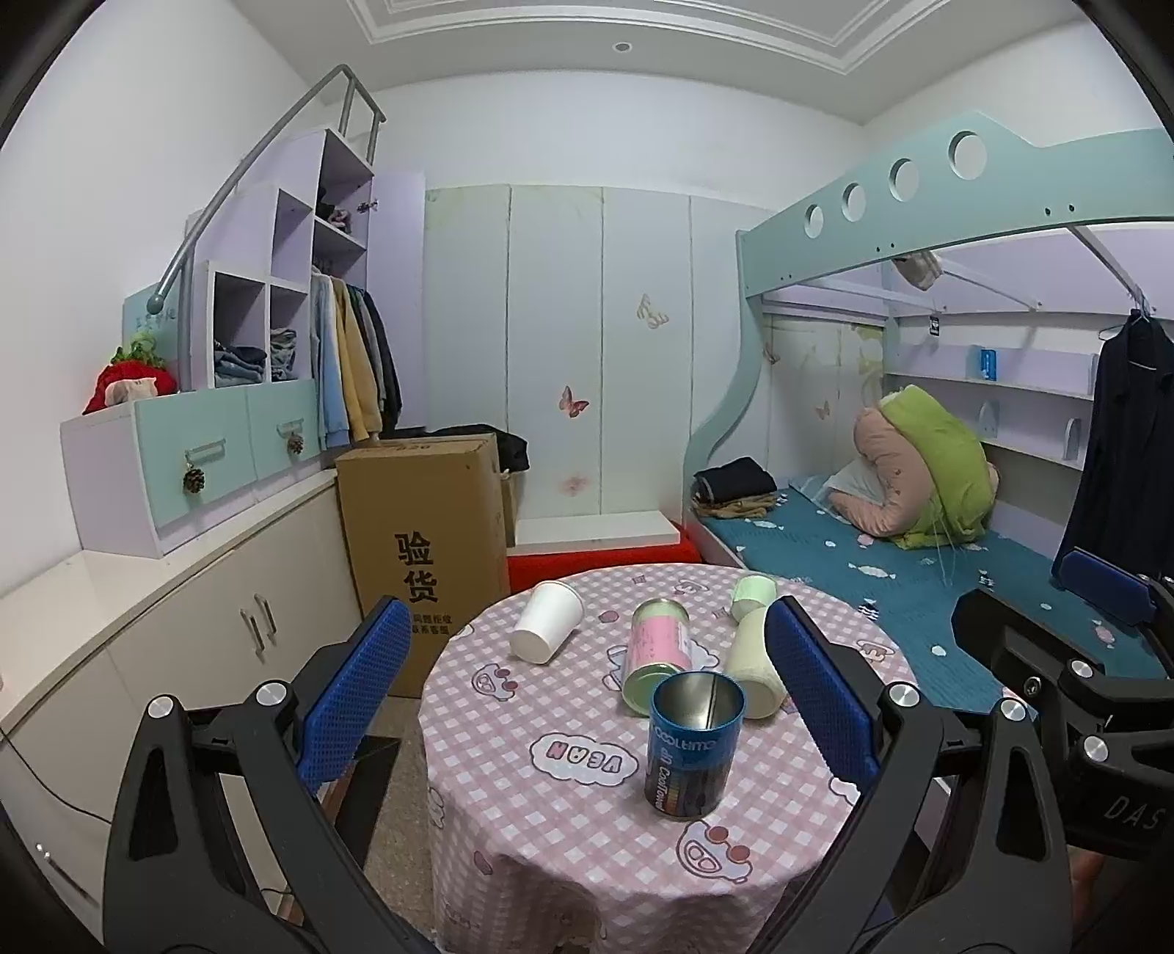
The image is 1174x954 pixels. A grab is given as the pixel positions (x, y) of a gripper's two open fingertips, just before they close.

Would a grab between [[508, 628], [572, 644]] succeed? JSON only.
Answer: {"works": true}

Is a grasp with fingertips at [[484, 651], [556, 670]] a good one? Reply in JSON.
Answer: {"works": false, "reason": "misses"}

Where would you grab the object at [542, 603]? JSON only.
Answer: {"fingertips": [[515, 617], [577, 631]]}

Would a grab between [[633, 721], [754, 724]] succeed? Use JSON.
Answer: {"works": true}

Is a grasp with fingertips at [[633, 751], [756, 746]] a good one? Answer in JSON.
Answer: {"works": true}

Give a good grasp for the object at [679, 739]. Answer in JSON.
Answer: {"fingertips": [[635, 723], [754, 733]]}

